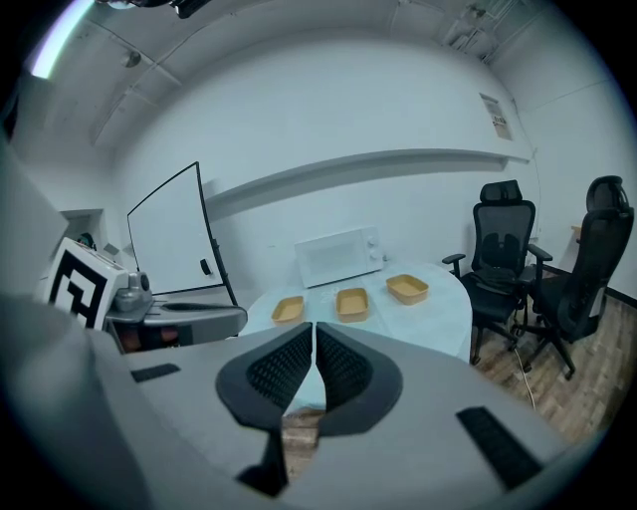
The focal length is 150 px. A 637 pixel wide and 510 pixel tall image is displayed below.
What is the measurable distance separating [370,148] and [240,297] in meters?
1.62

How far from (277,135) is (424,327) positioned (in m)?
1.29

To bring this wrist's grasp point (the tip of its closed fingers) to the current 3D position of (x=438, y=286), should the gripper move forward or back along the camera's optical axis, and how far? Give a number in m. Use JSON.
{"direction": "forward", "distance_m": 0.387}

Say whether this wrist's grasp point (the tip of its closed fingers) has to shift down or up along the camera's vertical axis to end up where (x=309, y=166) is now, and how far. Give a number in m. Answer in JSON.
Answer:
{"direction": "up", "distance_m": 0.637}

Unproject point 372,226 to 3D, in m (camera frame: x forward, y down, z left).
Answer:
(0.749, -0.128, -0.286)

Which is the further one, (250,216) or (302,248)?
(250,216)

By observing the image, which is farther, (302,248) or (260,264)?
(260,264)

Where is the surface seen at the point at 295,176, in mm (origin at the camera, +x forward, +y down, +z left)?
(1078, -570, 174)

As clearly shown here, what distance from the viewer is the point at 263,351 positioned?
0.200 feet

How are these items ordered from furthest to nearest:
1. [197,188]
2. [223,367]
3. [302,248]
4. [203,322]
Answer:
[197,188] → [302,248] → [203,322] → [223,367]

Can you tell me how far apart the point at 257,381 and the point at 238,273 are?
55.03 inches

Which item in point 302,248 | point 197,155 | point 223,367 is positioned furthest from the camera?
point 197,155

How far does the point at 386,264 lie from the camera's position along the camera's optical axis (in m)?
0.87

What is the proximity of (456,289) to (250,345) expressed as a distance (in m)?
0.67

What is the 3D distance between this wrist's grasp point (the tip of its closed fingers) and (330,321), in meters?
0.43

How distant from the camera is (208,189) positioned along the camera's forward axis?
97.5 centimetres

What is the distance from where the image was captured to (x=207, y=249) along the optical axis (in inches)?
35.41

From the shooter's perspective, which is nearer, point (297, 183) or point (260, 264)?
point (297, 183)

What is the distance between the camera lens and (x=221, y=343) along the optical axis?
6.2cm

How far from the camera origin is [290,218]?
114.0cm

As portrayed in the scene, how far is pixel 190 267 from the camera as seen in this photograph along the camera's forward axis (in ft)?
3.06

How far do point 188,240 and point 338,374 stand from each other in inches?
49.97

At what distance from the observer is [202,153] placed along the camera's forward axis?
3.019ft

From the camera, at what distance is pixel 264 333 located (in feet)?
0.27

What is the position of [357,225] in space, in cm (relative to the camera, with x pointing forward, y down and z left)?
(111.3, -19.4, -30.5)

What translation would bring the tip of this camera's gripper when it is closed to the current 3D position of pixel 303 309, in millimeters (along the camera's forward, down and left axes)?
(470, 180, 52)

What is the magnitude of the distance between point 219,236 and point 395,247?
150.9 cm
